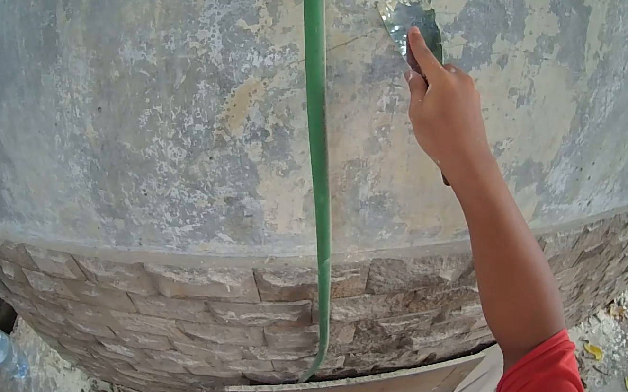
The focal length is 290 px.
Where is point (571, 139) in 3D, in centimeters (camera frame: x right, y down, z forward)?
(47.0, -9.3, 37.0)

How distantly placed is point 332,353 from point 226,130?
2.018 feet

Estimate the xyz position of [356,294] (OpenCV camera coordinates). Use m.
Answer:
(0.077, 0.187, 0.521)

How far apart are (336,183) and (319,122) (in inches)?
4.92

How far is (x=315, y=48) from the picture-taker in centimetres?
23.7

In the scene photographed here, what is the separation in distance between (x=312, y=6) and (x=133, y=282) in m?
0.53

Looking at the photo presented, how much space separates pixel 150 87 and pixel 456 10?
0.37m

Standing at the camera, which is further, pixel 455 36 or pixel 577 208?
pixel 577 208

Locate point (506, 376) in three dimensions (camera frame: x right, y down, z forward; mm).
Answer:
(188, 190, 204)

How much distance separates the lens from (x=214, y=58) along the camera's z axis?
27.8 cm

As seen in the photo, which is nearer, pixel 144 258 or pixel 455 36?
pixel 455 36

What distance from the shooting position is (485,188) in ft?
0.71

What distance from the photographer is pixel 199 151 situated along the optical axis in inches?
13.55

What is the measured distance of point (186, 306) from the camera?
20.24 inches

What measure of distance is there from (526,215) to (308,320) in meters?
0.49

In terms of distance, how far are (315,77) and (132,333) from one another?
2.538 ft

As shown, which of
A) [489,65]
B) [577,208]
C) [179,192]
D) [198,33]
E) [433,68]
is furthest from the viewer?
[577,208]

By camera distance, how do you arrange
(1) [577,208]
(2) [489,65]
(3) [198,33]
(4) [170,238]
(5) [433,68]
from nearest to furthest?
(5) [433,68]
(3) [198,33]
(2) [489,65]
(4) [170,238]
(1) [577,208]

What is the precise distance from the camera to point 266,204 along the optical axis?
1.319 ft

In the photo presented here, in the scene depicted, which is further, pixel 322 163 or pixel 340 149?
pixel 340 149

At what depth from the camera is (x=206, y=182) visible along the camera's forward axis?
37.3 centimetres

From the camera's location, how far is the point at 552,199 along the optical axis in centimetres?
45.4

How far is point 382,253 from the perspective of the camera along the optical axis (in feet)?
1.56
